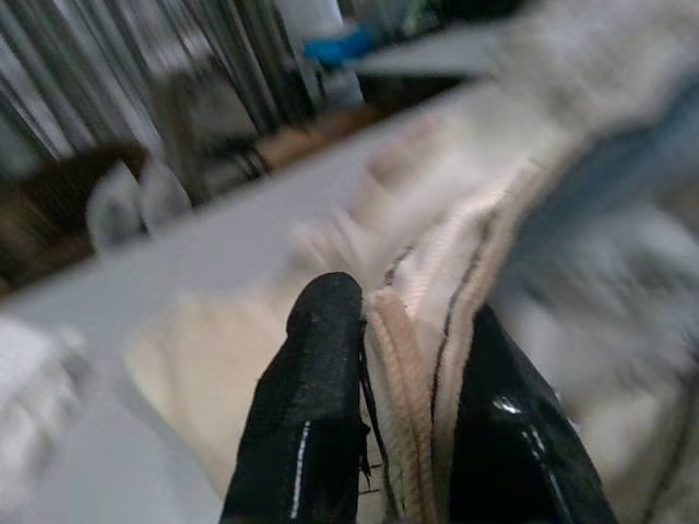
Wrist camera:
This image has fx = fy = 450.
* **range to the surface at (94, 366):** 44.4 cm
* **the surface at (484, 301)/the surface at (39, 497) farther from lens:** the surface at (39, 497)
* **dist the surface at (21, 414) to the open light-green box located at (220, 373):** not in the image
* **the garment located at (422, 328) / the surface at (413, 419) distance:** 1.3 cm
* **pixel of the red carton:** red carton not found
